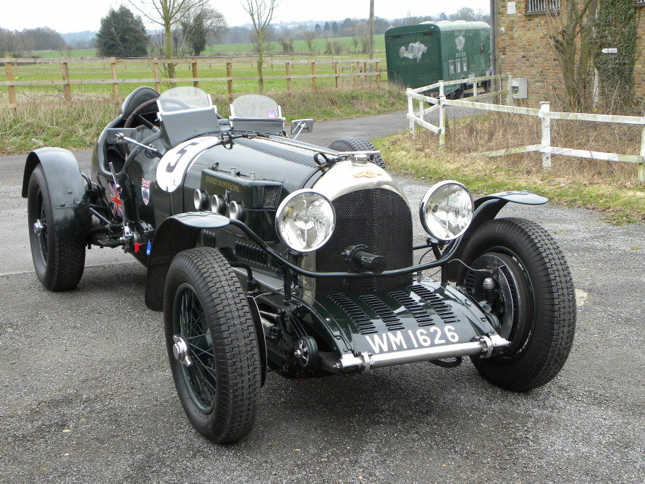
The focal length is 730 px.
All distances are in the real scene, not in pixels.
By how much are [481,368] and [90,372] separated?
7.73 feet

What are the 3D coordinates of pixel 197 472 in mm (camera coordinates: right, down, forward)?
(-566, 1041, 3264)

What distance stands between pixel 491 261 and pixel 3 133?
14.6m

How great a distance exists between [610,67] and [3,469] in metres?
14.8

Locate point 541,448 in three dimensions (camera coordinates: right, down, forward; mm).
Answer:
(1032, 973, 3407)

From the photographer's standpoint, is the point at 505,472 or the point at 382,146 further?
the point at 382,146

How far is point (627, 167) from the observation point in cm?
946

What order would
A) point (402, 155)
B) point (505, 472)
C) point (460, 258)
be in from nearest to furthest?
point (505, 472), point (460, 258), point (402, 155)

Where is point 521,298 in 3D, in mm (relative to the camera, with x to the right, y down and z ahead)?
(1053, 300, 3835)

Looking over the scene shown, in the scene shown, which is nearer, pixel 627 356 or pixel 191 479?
pixel 191 479

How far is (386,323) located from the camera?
3560 millimetres

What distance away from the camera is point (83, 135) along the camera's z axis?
16.2 meters

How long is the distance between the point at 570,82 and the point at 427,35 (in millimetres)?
14105

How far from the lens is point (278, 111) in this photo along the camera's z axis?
569 cm

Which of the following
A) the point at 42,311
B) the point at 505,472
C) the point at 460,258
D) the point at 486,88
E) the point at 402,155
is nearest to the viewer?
the point at 505,472

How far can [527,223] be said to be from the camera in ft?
13.1

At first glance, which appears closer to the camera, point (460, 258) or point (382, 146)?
point (460, 258)

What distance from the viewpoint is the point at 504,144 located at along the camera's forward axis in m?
11.4

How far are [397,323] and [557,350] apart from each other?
2.78ft

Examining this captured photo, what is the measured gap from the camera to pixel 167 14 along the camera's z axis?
2012cm

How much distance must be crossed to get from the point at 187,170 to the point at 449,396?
228 cm

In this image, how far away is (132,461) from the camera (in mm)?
3371

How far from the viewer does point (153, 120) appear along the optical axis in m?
6.44
